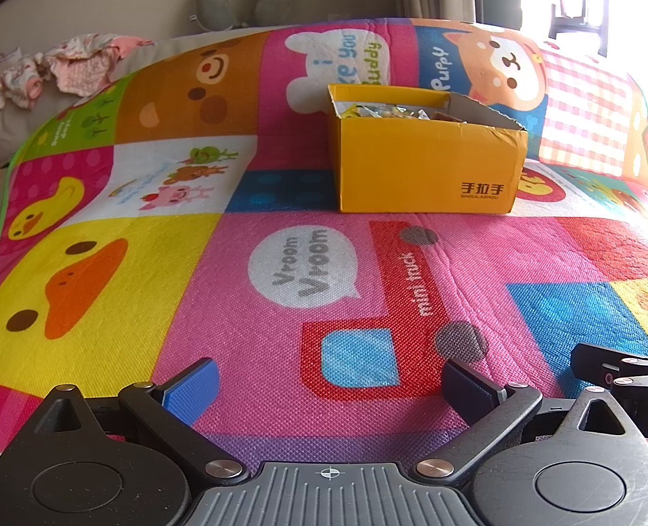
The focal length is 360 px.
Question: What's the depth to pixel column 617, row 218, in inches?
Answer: In this image, the depth of pixel column 617, row 218 is roughly 11.8 in.

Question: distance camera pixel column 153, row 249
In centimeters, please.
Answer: Relative to the camera, pixel column 153, row 249 sits at a depth of 24.5 cm.

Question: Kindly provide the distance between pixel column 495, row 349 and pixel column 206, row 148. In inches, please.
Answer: Measured in 3D, the distance from pixel column 495, row 349 to pixel column 206, row 148 is 15.8 in.

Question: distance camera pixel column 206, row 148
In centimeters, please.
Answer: The range from the camera to pixel column 206, row 148 is 42.8 cm.

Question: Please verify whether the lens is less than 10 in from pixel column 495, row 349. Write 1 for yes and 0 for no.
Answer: 1

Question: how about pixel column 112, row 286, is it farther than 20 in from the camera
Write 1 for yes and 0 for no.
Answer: 0

